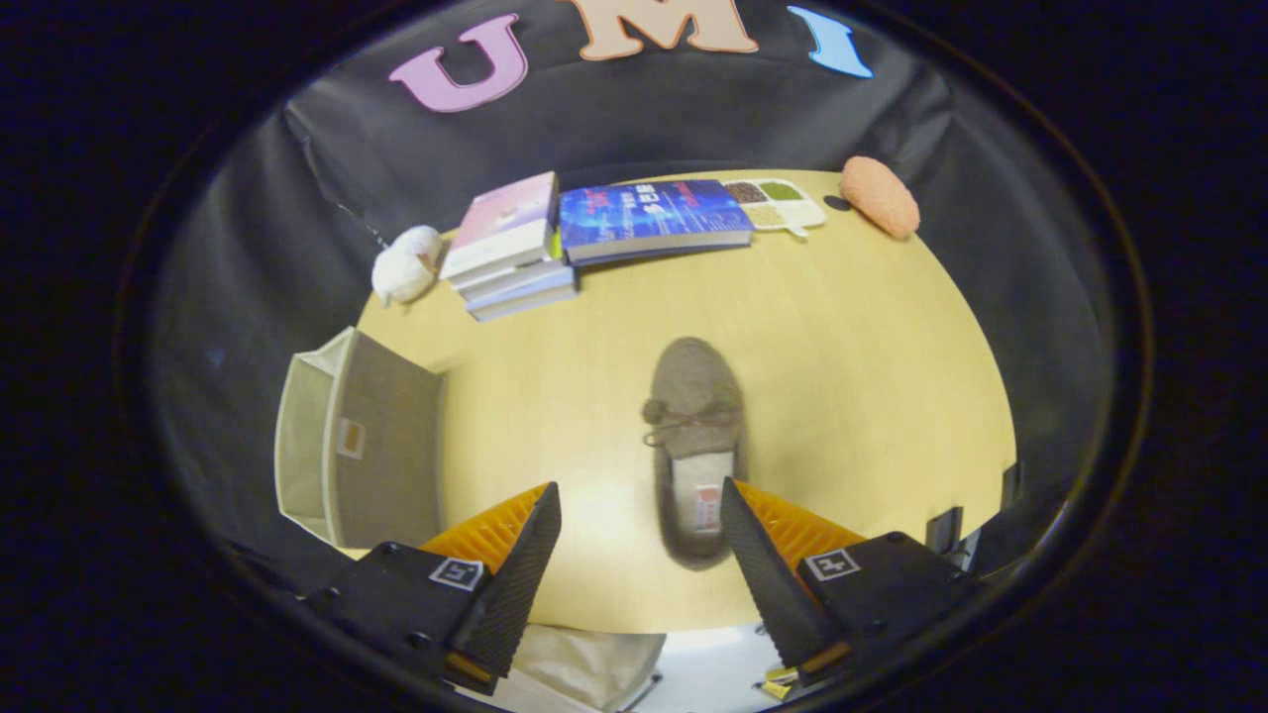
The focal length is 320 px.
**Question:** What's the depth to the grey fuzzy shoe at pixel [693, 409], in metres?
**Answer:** 0.260 m.

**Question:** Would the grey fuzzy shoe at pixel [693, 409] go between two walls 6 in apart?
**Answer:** Yes.

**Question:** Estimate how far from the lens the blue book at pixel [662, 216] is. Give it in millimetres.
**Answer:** 413 mm.

